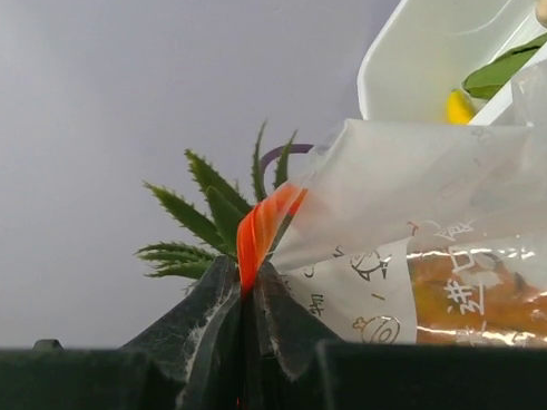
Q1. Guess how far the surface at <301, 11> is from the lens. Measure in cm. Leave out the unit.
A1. 65.3

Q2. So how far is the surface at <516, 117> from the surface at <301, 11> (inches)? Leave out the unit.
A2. 15.0

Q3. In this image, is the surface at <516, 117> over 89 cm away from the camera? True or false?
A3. false

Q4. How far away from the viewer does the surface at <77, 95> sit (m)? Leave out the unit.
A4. 0.668

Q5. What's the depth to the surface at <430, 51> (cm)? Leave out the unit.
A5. 64.6

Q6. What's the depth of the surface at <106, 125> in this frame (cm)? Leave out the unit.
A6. 68.9

